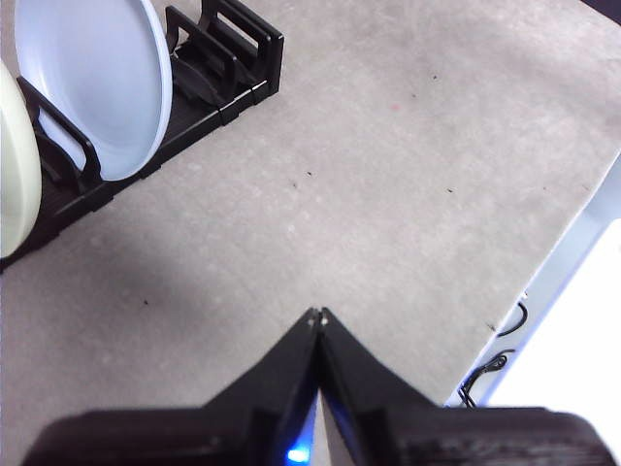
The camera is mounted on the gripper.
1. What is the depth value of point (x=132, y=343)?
0.38 m
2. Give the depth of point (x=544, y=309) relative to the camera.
0.49 m
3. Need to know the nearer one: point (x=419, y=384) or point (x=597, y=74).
Point (x=419, y=384)
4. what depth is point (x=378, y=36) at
0.63 m
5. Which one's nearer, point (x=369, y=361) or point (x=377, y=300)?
Point (x=369, y=361)
